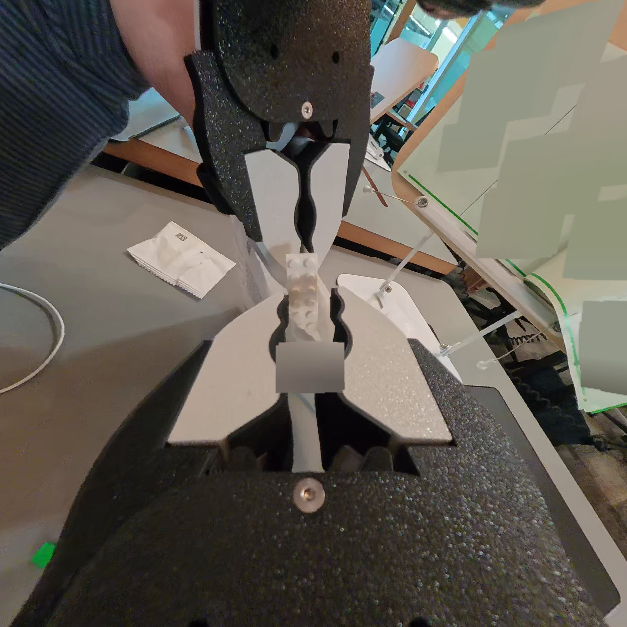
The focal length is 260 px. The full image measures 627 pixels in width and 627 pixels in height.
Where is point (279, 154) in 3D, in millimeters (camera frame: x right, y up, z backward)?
(-16, 73, -122)

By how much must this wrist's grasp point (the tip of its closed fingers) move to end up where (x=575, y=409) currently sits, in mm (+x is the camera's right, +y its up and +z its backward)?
(1503, -562, -1363)

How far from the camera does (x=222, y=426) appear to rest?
6.6 cm

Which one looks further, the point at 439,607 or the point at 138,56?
the point at 138,56

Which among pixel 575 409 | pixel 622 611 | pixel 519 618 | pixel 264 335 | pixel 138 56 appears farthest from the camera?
pixel 575 409

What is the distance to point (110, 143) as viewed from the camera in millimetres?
317

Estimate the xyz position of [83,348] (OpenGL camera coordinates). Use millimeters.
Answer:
(-182, -28, -207)

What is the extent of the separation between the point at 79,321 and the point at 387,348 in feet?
0.832

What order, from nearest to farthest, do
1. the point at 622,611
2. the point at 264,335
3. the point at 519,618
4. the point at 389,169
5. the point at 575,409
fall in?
the point at 519,618
the point at 264,335
the point at 622,611
the point at 389,169
the point at 575,409

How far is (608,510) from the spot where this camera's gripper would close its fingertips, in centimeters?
253.8

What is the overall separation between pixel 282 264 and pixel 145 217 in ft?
0.869

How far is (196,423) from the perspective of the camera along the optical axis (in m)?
0.067

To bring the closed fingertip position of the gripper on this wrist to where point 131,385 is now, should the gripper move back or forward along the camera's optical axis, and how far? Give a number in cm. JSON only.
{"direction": "forward", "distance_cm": 6.4}

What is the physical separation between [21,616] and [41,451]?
181 mm

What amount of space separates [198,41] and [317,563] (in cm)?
15.6

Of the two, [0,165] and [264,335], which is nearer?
[264,335]

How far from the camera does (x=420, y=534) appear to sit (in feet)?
0.147

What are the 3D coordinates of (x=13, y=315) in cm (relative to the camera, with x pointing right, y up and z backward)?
(-22.7, -0.1, -20.0)

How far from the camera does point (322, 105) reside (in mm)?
119

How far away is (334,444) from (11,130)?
296 millimetres

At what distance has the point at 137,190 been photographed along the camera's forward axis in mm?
339

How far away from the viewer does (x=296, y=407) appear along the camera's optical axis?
0.261 meters

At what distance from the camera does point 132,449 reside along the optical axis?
0.200 feet

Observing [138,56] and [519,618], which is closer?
[519,618]

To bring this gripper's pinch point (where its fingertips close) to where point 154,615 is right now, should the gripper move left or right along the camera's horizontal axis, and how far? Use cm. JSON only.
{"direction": "left", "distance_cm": 2.1}

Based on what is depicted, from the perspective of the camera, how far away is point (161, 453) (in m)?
0.060

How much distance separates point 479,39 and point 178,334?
6.976 meters
